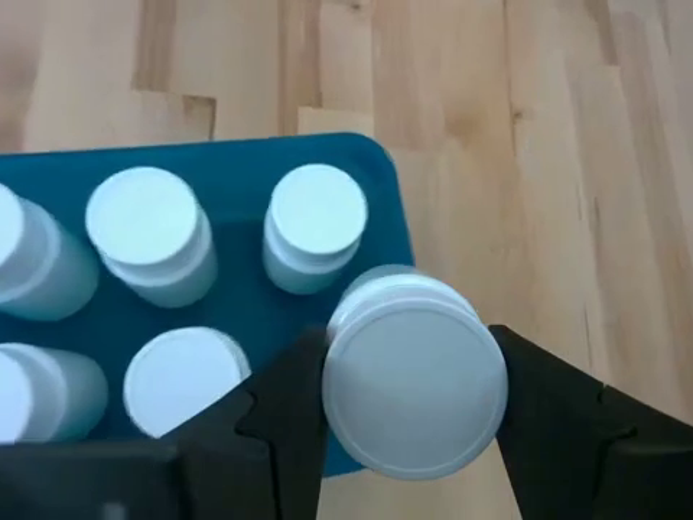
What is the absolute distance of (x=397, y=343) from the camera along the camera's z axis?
3.44 inches

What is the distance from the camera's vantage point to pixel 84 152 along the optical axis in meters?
0.170

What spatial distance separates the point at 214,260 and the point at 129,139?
0.276 ft

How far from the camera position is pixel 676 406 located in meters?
0.261

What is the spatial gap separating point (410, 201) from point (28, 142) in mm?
195

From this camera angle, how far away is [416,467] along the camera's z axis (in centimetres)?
8.8

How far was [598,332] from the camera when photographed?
263mm

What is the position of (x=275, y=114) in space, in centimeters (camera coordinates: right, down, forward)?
(-3.9, -8.0, 26.1)

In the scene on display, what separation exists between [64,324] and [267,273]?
0.305 ft

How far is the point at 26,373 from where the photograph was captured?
5.75 inches

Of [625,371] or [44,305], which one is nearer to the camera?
[44,305]

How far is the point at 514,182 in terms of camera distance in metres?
0.278

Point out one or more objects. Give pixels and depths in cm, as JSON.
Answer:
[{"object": "pill bottle", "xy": [413, 379], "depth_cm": 8.7}]

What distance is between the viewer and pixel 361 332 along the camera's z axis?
0.288 feet

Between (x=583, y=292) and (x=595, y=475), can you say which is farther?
(x=583, y=292)

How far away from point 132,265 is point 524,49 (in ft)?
0.918

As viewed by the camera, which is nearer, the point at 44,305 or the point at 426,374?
the point at 426,374

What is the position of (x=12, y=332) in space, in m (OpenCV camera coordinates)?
(-0.146, 0.032, 0.208)
